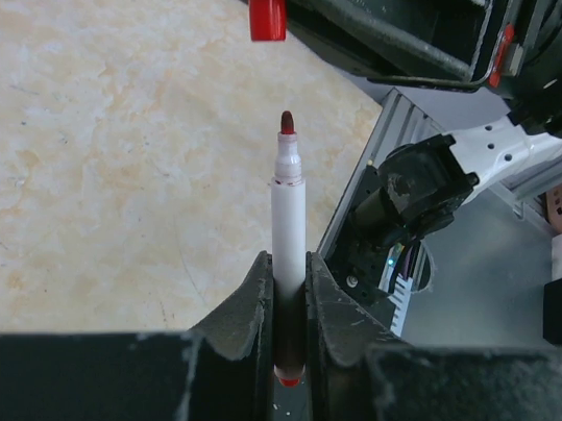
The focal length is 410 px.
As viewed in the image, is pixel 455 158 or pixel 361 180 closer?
pixel 455 158

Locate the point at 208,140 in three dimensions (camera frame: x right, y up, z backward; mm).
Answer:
(-83, 80, -463)

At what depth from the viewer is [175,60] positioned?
0.497 meters

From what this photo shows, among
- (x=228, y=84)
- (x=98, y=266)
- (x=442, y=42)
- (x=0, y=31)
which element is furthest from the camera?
(x=228, y=84)

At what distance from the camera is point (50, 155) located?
14.57 inches

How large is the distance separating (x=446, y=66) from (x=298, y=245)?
0.234ft

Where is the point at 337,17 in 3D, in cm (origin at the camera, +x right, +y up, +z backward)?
(1.4, 4.8, -9.9)

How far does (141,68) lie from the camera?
0.466 meters

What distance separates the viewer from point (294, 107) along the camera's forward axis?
0.558 meters

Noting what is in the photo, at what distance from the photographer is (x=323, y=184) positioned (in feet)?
1.689

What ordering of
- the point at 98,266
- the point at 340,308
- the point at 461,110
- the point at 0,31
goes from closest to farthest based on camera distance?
the point at 340,308 → the point at 98,266 → the point at 0,31 → the point at 461,110

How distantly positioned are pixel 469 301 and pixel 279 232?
505mm

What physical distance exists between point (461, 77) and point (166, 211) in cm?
32.2

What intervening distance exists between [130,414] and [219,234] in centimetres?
38.5

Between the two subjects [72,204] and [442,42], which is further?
[72,204]

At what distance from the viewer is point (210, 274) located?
1.274 feet

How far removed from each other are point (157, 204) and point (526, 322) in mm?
520

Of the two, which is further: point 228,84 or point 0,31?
point 228,84

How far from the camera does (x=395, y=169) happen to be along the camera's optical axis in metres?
0.400

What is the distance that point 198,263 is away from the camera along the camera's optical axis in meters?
0.388

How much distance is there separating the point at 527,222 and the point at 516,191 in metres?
0.058

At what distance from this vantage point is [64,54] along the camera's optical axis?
1.402ft

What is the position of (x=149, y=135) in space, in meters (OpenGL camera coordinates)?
(-0.138, 0.078, -0.429)
